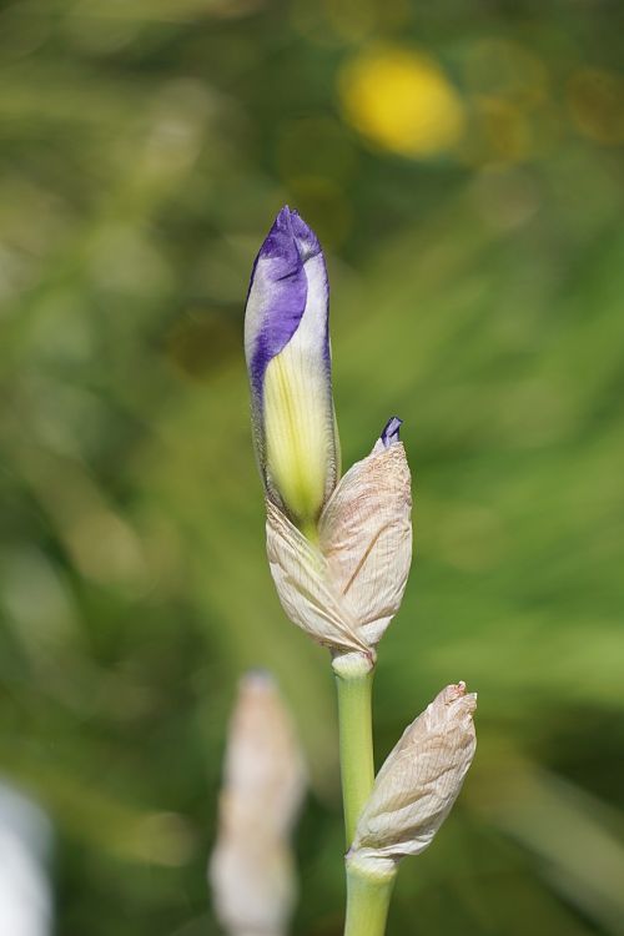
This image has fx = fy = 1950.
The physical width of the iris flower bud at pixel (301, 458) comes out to 2.7 cm.
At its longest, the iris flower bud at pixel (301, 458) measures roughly 8.8 cm.
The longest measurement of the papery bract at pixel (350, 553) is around 4.7 cm.
